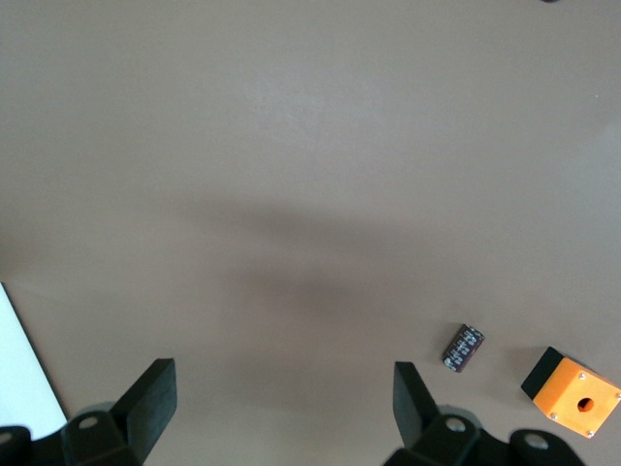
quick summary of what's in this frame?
A wrist-camera view of a plain grey-beige surface with a small dark cylinder with pale printing and an orange and black block at the lower right, a pale flat item at the left edge, and two black gripper fingers at the bottom.

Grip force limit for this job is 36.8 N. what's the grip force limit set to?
36.8 N

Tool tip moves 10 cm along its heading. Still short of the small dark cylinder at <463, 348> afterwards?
yes

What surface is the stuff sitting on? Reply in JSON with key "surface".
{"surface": "plain smooth grey-beige surface"}

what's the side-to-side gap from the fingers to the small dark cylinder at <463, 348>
21.7 cm right

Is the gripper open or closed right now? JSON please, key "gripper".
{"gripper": "open"}

